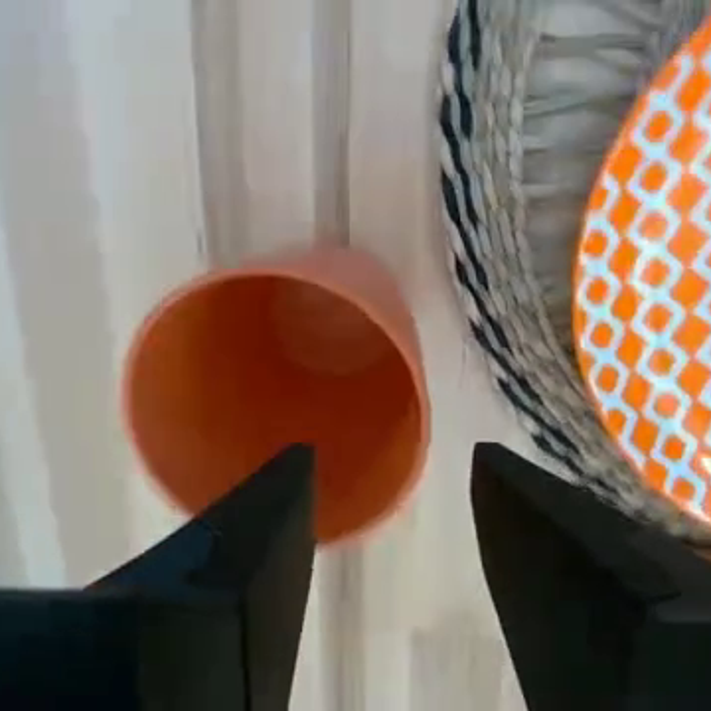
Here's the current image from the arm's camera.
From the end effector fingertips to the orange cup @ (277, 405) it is 82 millimetres.
